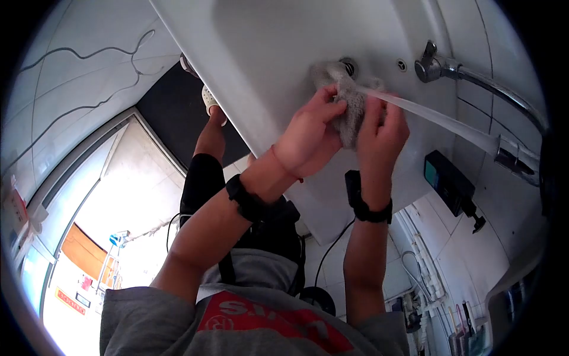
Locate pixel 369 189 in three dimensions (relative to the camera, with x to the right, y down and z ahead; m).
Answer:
(0.135, 0.020, 0.244)

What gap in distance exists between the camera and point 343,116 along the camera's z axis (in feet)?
0.727

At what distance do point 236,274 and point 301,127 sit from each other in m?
0.335

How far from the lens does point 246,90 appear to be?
0.252 metres

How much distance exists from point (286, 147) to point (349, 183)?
0.157 metres

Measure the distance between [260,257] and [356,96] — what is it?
0.397m

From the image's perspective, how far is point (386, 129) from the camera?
197 millimetres

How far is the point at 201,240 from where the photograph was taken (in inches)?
9.29

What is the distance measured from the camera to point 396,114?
0.189 m

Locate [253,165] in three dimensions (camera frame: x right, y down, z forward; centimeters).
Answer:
(-3.2, -1.3, 23.6)

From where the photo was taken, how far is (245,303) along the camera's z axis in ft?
0.690

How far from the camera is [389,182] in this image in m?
0.239

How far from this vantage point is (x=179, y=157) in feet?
4.095

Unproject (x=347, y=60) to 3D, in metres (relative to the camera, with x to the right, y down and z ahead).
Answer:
(0.167, -0.274, 0.347)

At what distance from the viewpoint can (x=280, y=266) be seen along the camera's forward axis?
16.54 inches
